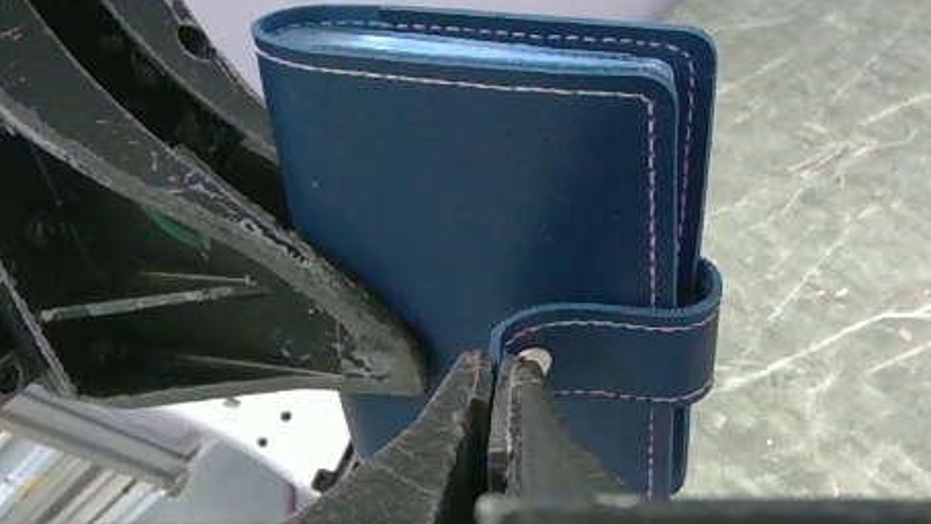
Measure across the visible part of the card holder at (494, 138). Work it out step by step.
True size: about 7.3 cm
Opposite edges: (306, 239), (704, 261)
Size in the image = sqrt((704 - 306)^2 + (261 - 239)^2) = 399 px
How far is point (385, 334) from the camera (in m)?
0.17
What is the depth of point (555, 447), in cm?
10.0
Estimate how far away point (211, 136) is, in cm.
17.4
